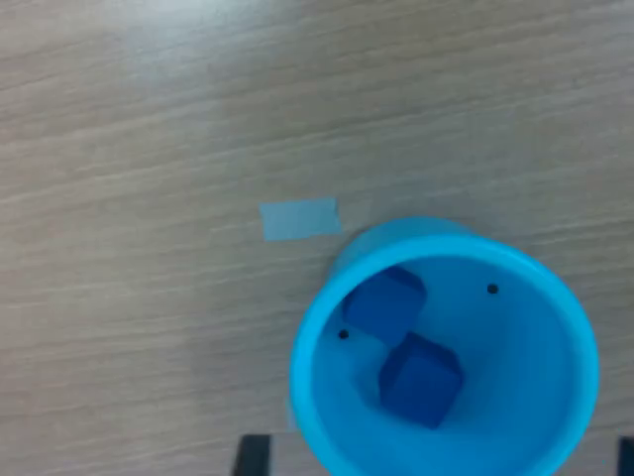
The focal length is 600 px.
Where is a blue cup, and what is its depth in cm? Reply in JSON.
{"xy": [518, 331], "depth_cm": 24.5}
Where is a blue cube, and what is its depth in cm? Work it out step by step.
Pixel: (421, 377)
Edges: (402, 417), (437, 345)
Size in pixels = √((437 − 402)² + (417 − 345)²) = 80 px
Actual size ≈ 3.5 cm
Distance from the camera = focal length × actual size ÷ size in pixels = 600 × 3.5 ÷ 80 = 26.2 cm
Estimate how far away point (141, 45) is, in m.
0.247
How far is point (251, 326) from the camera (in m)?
0.275
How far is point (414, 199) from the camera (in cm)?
25.9
